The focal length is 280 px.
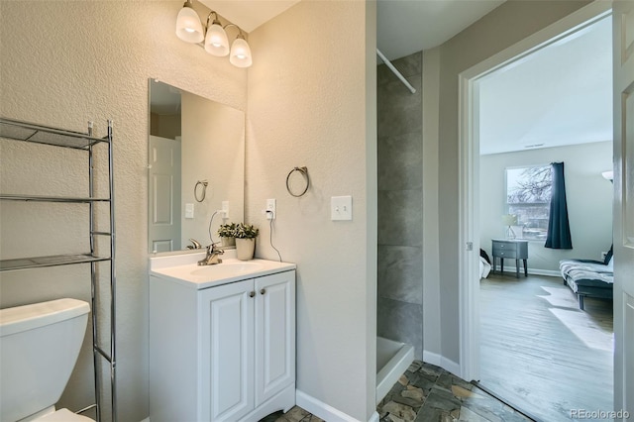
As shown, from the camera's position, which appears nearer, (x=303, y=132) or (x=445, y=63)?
(x=303, y=132)

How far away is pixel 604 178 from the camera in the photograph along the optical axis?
195 inches

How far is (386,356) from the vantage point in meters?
2.21

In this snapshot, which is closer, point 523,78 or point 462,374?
point 462,374

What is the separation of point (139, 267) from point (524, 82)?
359 cm

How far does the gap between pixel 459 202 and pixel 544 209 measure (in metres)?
5.02

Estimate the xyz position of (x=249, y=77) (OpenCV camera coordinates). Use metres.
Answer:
(-0.48, -0.95, 2.01)

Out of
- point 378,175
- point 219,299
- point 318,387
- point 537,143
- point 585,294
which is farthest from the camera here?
point 537,143

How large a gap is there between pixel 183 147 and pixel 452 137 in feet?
6.02

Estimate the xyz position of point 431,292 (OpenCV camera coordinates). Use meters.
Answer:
(0.91, 0.65, 2.25)

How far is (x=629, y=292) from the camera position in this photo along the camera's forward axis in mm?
1019

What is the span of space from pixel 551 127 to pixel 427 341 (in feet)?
13.2

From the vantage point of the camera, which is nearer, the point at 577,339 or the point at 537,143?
the point at 577,339

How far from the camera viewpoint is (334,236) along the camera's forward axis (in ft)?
5.15

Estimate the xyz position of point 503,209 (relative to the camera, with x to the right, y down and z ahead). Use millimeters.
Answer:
(3928, -31, 5969)

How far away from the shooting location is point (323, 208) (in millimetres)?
1615

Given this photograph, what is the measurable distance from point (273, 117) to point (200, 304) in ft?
3.99

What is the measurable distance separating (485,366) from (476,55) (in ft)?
7.39

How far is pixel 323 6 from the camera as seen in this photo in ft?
5.31

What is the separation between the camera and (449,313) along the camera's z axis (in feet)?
6.93

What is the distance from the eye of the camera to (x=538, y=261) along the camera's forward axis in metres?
5.65

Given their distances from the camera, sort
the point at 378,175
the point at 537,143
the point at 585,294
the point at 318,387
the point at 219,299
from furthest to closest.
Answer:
the point at 537,143
the point at 585,294
the point at 378,175
the point at 318,387
the point at 219,299

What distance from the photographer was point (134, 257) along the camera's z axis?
1.48m
